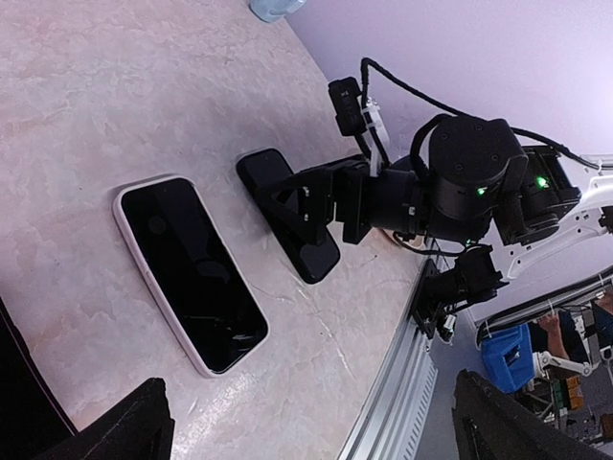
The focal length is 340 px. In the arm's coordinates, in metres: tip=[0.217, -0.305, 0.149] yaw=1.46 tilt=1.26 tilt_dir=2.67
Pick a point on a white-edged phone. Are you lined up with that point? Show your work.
White-edged phone: at (205, 299)
Going straight down, the gripper lands at: (141, 410)
Offset right in the image ~ 0.031 m
Offset up in the image ~ 0.086 m
Image right, in the arm's axes = (cos(yaw), sin(yaw)) = (cos(1.46), sin(1.46)) = (0.111, 0.994)
Image up, in the arm's axes = (-sin(yaw), cos(yaw)) = (-0.994, 0.111)
Move = offset right * image right + offset up * image up = 0.031 * (0.111, 0.994) + 0.086 * (-0.994, 0.111) = (-0.082, 0.040) m
New position = tip + move = (0.217, -0.305) + (-0.082, 0.040) = (0.135, -0.265) m
Length of the move = sqrt((-0.082)**2 + 0.040**2) = 0.091 m
Lined up (within 0.02 m)? 0.091 >= 0.02, so no
